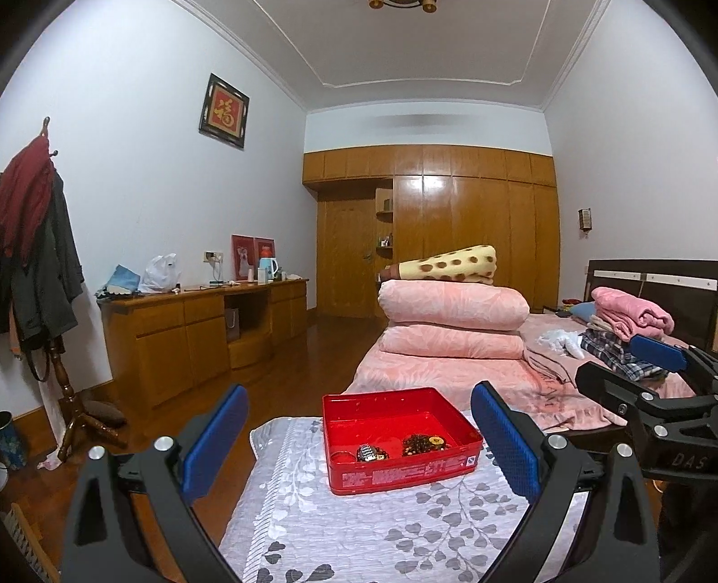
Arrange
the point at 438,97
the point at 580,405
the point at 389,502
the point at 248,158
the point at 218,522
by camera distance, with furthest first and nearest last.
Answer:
the point at 438,97 → the point at 248,158 → the point at 580,405 → the point at 218,522 → the point at 389,502

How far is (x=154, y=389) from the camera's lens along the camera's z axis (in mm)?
1161

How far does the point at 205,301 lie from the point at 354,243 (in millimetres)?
2795

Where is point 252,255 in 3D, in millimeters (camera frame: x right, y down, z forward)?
(-1119, -384, 2774)

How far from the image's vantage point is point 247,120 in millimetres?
2396

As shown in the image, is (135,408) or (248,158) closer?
(135,408)

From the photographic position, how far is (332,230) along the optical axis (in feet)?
13.819

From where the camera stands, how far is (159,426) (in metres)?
1.055

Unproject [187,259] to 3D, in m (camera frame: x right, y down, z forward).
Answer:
(-1.369, -0.268, 1.914)

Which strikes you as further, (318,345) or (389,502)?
(318,345)

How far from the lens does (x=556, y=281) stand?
3.017 metres

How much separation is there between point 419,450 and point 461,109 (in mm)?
4222

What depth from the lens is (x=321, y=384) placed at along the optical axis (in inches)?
71.51

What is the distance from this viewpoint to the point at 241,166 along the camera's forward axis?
244.8 cm

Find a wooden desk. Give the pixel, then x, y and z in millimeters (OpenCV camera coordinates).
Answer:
(201,331), at (-1005, 243, 1560)

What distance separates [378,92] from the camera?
3156mm

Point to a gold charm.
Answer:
[437,440]

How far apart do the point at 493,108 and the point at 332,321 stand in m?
3.948

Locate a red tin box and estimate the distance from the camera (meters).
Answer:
[396,471], 0.336 meters

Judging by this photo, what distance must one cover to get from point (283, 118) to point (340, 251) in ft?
7.067

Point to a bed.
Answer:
(496, 382)
